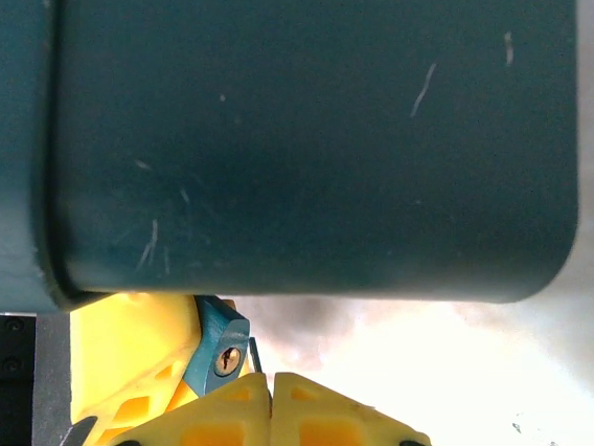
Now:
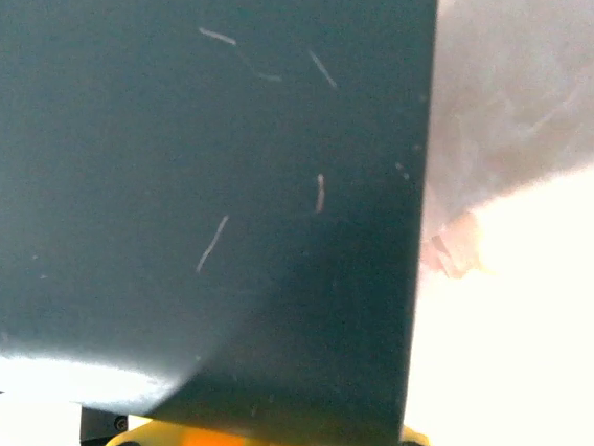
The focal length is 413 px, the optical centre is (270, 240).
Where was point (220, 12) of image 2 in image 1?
out of view
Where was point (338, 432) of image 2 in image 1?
on the gripper
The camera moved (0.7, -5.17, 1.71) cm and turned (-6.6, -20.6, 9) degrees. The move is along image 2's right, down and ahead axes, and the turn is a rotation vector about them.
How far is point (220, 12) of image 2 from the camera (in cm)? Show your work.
In image 1: out of view, so can't triangulate
Estimated depth ≈ 5.5 cm
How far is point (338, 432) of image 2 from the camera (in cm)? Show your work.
In image 1: it moves with the camera, so can't triangulate
Estimated depth ≈ 5.3 cm
